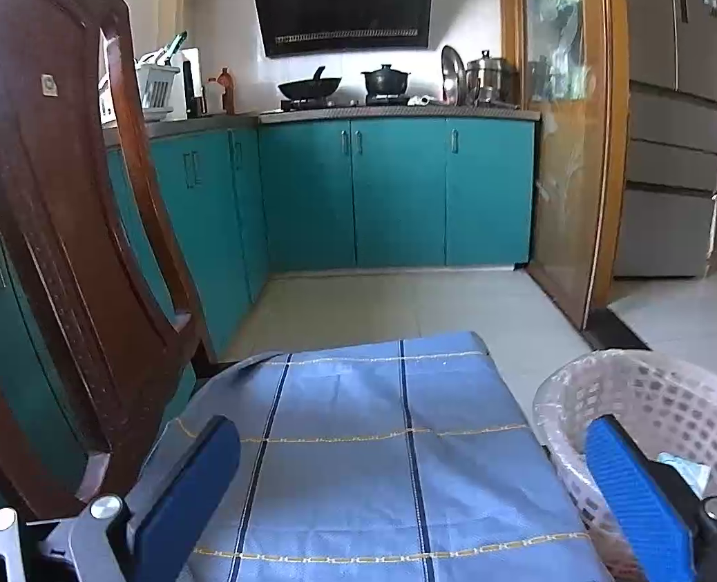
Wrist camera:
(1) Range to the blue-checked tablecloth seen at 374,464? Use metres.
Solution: 0.409 metres
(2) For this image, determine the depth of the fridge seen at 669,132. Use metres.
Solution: 1.531 metres
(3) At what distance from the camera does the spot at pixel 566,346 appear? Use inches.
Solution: 54.3 inches
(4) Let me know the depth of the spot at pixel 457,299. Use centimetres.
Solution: 178.1 centimetres
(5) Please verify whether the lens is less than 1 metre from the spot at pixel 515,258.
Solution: no
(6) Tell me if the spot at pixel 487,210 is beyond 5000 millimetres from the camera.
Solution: no
